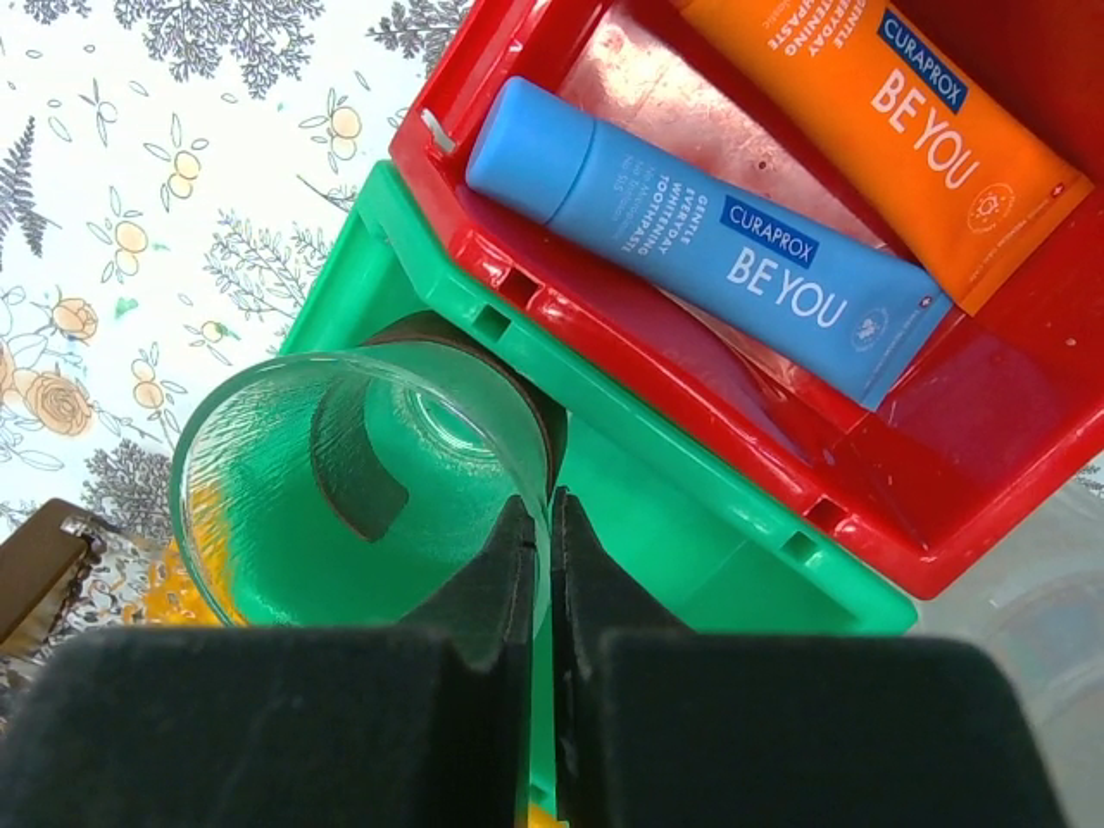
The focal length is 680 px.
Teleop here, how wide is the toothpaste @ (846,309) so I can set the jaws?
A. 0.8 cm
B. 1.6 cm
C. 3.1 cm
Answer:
C.
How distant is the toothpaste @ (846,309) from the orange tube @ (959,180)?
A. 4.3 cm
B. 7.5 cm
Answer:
A.
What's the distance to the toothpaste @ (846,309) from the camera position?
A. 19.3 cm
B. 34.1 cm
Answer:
A.
